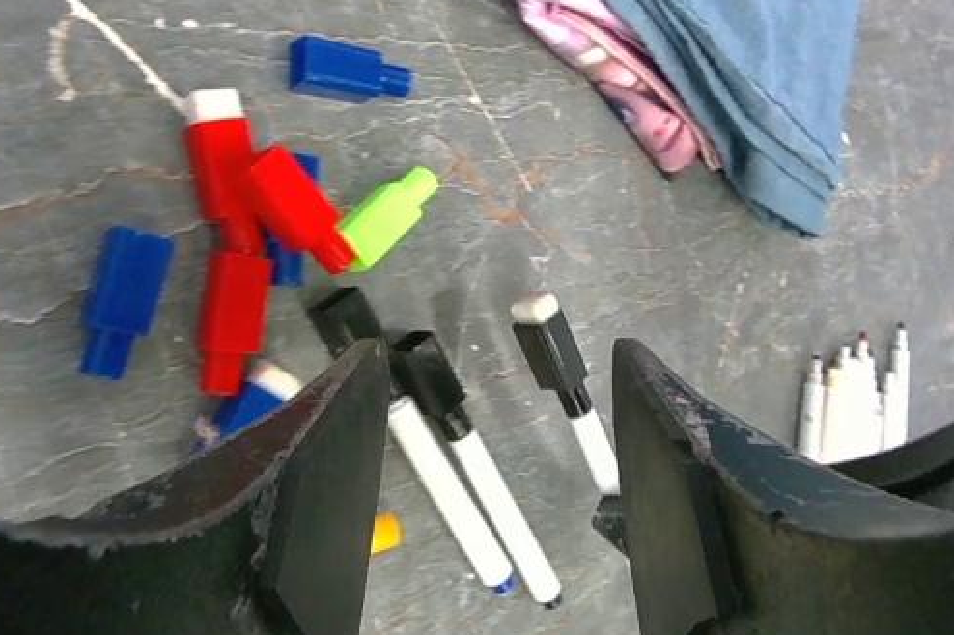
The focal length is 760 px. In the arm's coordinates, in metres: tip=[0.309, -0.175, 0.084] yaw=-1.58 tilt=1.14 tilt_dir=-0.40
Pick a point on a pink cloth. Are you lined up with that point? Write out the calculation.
Pink cloth: pixel (561, 8)
Going straight down, the gripper lands at: (328, 354)
Error right in the image ~ 0.072 m
Error up in the image ~ 0.114 m
Image right, in the arm's axes = (cos(yaw), sin(yaw)) = (cos(-1.58), sin(-1.58)) = (-0.009, -1.000)
Image up, in the arm's axes = (-sin(yaw), cos(yaw)) = (1.000, -0.009)
Move = error right * image right + error up * image up = 0.072 * (-0.009, -1.000) + 0.114 * (1.000, -0.009) = (0.113, -0.073) m
Target = tip + move = (0.309, -0.175) + (0.113, -0.073) = (0.422, -0.248) m
Distance to move = sqrt(0.113**2 + (-0.073)**2) = 0.135 m
Lined up (within 0.02 m)? 0.135 >= 0.02, so no
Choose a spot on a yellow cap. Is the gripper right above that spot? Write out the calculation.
Yellow cap: pixel (389, 539)
Going straight down, the gripper lands at: (328, 354)
Error right in the image ~ 0.014 m
Error up in the image ~ -0.050 m
Image right, in the arm's axes = (cos(yaw), sin(yaw)) = (cos(-1.58), sin(-1.58)) = (-0.009, -1.000)
Image up, in the arm's axes = (-sin(yaw), cos(yaw)) = (1.000, -0.009)
Move = error right * image right + error up * image up = 0.014 * (-0.009, -1.000) + (-0.050) * (1.000, -0.009) = (-0.050, -0.014) m
Target = tip + move = (0.309, -0.175) + (-0.050, -0.014) = (0.259, -0.189) m
Distance to move = sqrt((-0.050)**2 + (-0.014)**2) = 0.052 m
Lined up (within 0.02 m)? 0.052 >= 0.02, so no
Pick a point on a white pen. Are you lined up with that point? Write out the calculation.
White pen: pixel (813, 379)
Going straight down, the gripper lands at: (328, 354)
Error right in the image ~ 0.251 m
Error up in the image ~ -0.016 m
Image right, in the arm's axes = (cos(yaw), sin(yaw)) = (cos(-1.58), sin(-1.58)) = (-0.009, -1.000)
Image up, in the arm's axes = (-sin(yaw), cos(yaw)) = (1.000, -0.009)
Move = error right * image right + error up * image up = 0.251 * (-0.009, -1.000) + (-0.016) * (1.000, -0.009) = (-0.018, -0.251) m
Target = tip + move = (0.309, -0.175) + (-0.018, -0.251) = (0.291, -0.426) m
Distance to move = sqrt((-0.018)**2 + (-0.251)**2) = 0.252 m
Lined up (within 0.02 m)? 0.252 >= 0.02, so no
